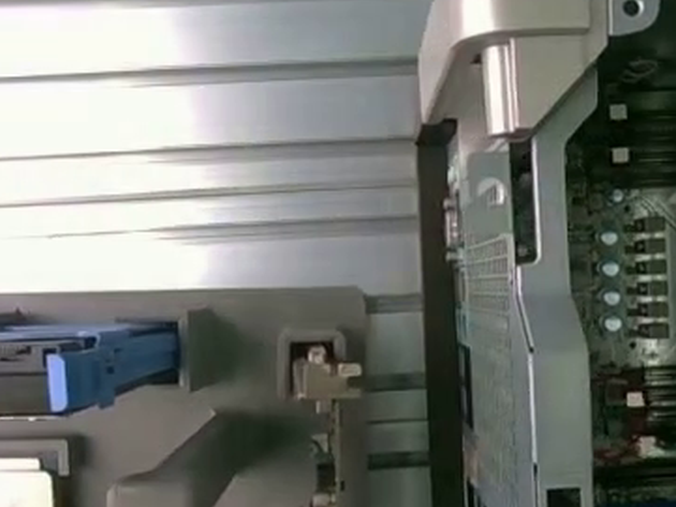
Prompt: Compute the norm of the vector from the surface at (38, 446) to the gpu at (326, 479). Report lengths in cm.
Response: 15.3 centimeters

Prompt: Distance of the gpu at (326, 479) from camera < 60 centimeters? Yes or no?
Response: yes

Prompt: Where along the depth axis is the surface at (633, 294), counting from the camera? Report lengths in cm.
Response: 34.7 centimeters

